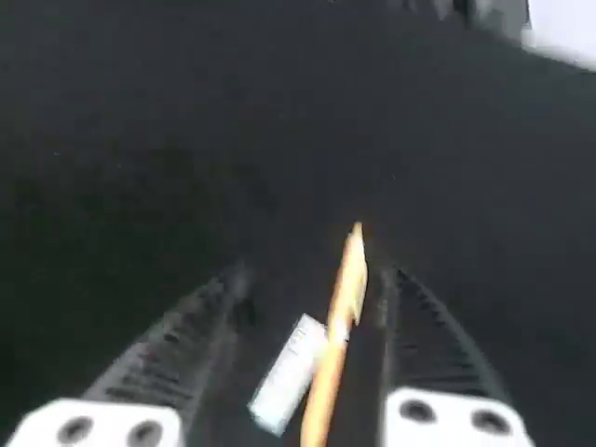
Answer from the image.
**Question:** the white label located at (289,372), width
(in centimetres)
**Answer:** Looks like 2.4cm.

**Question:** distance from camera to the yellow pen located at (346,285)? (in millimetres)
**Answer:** 270mm, roughly.

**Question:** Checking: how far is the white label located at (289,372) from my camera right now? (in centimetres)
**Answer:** Somewhere near 24.7cm.

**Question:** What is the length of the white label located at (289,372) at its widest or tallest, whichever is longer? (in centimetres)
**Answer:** My estimate is 6.6cm.

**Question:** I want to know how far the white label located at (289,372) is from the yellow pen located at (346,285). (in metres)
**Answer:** Roughly 0.064m.

